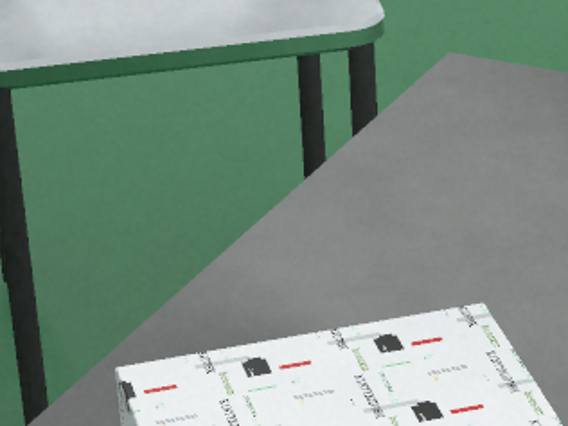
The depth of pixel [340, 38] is 2.7 metres.
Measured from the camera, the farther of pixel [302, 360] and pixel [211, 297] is pixel [211, 297].
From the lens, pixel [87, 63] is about 2.7 metres away.
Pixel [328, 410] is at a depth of 1.2 metres.
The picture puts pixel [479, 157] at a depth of 1.7 metres.
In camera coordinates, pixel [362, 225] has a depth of 1.6 metres.
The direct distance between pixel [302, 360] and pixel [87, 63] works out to 1.4 metres.
